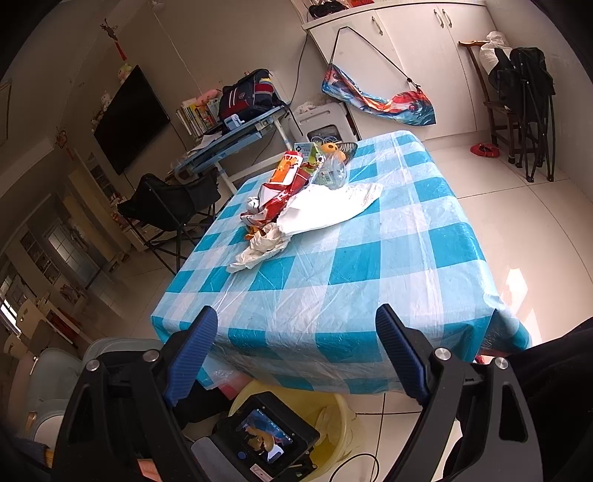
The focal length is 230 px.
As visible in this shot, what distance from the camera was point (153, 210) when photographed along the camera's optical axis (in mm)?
1044

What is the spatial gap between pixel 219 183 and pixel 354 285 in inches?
66.72

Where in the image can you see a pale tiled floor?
(519, 223)

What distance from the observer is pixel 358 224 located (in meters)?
0.282

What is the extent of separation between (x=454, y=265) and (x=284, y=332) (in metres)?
0.171

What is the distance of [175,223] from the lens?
1.065m

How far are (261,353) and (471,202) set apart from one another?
3.233 ft

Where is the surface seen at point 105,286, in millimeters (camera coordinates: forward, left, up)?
(2569, 2956, -589)

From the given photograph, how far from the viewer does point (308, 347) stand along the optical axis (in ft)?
0.645

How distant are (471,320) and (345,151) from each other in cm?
41.3

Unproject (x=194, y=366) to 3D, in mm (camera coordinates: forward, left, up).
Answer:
(78, 42, -48)

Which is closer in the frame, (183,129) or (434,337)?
(434,337)

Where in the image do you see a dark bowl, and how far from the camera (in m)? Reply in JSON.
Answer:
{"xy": [347, 148], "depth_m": 0.456}

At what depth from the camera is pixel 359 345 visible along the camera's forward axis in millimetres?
175

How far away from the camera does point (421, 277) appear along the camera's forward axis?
0.179 metres

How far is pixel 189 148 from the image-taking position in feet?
5.716

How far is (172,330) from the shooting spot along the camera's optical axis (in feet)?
1.011

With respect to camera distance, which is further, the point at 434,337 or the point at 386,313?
the point at 434,337

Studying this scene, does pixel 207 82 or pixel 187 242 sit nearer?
pixel 207 82
